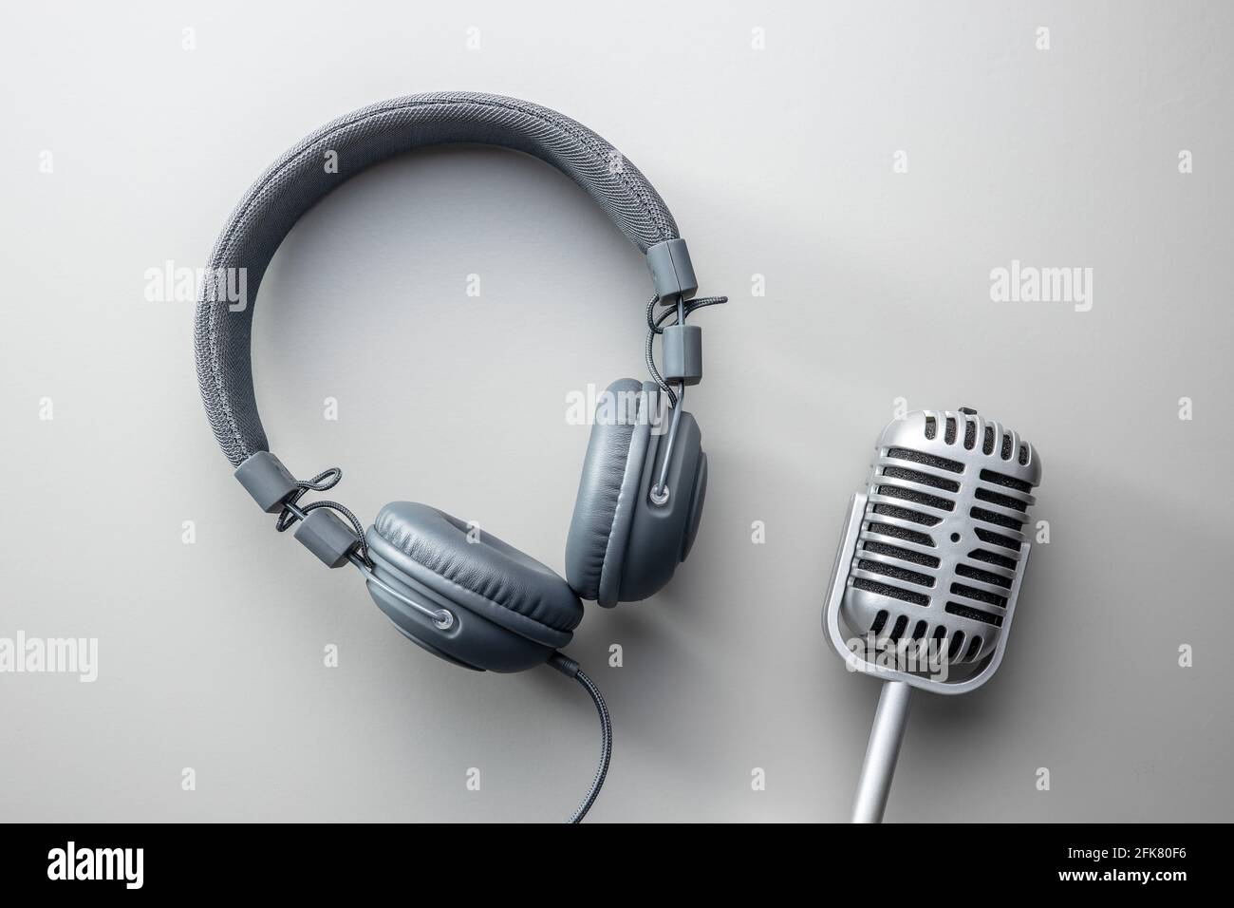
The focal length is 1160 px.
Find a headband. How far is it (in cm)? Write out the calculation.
Pixel: (368, 151)
Edge pixels: (197, 299), (605, 143)
Apparent size = sqrt((605 - 197)^2 + (299 - 143)^2) = 437 px
Physical size: about 14.1 cm
Distance from the camera = focal length * physical size / apparent size = 1160 * 14.1 / 437 = 37.4 cm
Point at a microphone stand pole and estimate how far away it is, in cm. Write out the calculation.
Pixel: (881, 752)
Edge pixels: (865, 822), (899, 681)
Apparent size = sqrt((899 - 865)^2 + (822 - 681)^2) = 145 px
Physical size: about 4.7 cm
Distance from the camera = focal length * physical size / apparent size = 1160 * 4.7 / 145 = 37.6 cm
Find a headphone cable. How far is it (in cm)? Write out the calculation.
Pixel: (604, 730)
Edge pixels: (576, 662), (587, 814)
Apparent size = sqrt((587 - 576)^2 + (814 - 662)^2) = 152 px
Physical size: about 5.0 cm
Distance from the camera = focal length * physical size / apparent size = 1160 * 5.0 / 152 = 38.2 cm
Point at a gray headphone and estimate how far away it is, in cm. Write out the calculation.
Pixel: (431, 541)
Edge pixels: (352, 116), (574, 674)
Apparent size = sqrt((574 - 352)^2 + (674 - 116)^2) = 601 px
Physical size: about 18.5 cm
Distance from the camera = focal length * physical size / apparent size = 1160 * 18.5 / 601 = 35.7 cm
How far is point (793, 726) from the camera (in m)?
0.409
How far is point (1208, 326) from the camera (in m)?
0.419
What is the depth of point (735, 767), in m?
0.408
